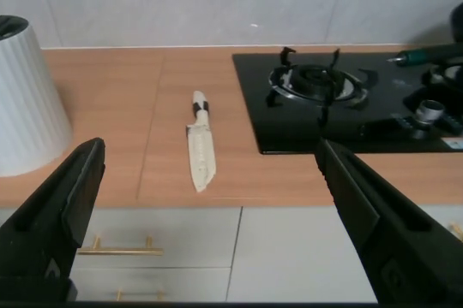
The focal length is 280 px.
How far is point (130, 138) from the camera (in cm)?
50.0
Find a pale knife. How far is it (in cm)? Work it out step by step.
Location: (200, 146)
Endpoints: (188, 142), (213, 139)
Span in the image = sqrt((213 - 188)**2 + (142 - 139)**2) = 25 px
Physical span ~ 4.2 cm
Distance from the camera = focal length * physical span / span in the image = 280 * 4.2 / 25 = 47.0 cm
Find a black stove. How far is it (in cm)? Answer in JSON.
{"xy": [347, 111], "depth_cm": 54.8}
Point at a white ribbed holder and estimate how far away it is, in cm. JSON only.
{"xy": [0, 94], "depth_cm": 35.0}
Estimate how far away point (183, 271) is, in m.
0.59
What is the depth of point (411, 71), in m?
0.67
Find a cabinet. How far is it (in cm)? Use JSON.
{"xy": [305, 248], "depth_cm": 52.7}
